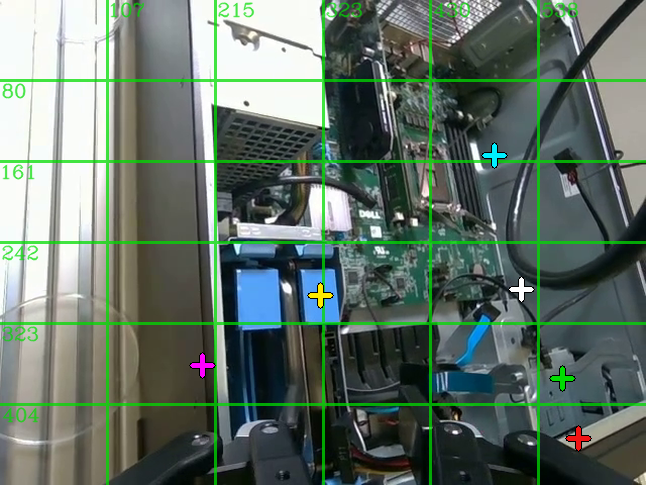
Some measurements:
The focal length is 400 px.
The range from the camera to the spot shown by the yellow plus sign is 0.190 m.
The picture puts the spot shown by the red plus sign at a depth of 0.249 m.
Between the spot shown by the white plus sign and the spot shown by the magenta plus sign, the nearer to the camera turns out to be the spot shown by the magenta plus sign.
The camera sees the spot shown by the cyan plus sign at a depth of 0.504 m.
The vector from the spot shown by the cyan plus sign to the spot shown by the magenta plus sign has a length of 0.473 m.
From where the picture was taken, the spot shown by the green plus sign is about 0.371 m away.
